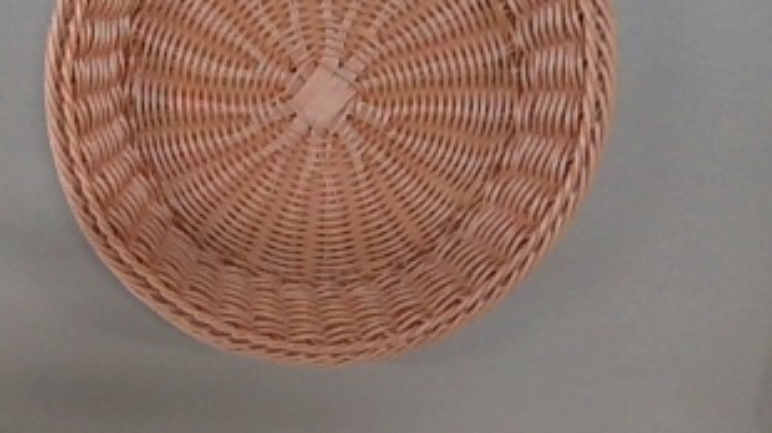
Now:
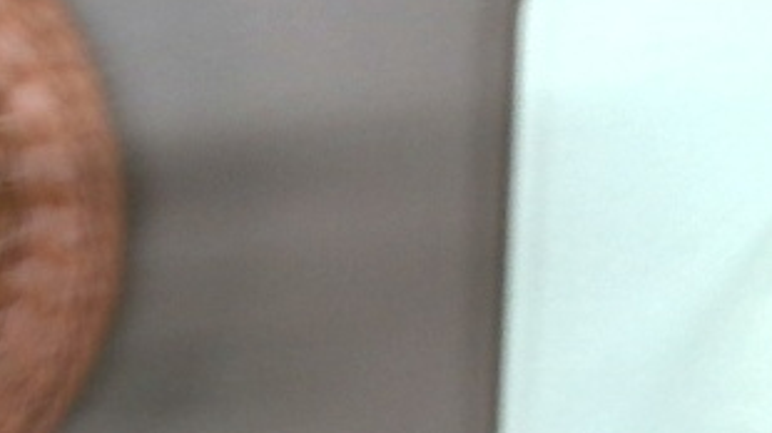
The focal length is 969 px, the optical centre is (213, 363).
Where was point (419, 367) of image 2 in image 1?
[749, 310]
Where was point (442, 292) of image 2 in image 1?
out of view
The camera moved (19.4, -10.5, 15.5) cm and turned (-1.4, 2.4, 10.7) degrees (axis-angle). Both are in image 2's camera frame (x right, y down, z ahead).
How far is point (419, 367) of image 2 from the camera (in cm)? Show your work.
Same point in image 1: (749, 310)
Lens distortion: small
With the camera's turn undone = (749, 310) rotated by (1.4, -2.4, -10.7) degrees = (678, 195)
Shift in x = 678 - 419 = 259 px
Pixels from centre = 678 - 213 = 465 px
Depth = (focal length * move right - pixels from centre * move ahead) / shift = (969 * 19.4 - 465 * 15.5) / 259 = (18798.6 - 7207.5) / 259 = 11591.1 / 259 = 44.8 cm
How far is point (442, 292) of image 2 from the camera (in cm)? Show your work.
Same point in image 1: out of view, so can't triangulate
Estimated depth ~ 42.7 cm
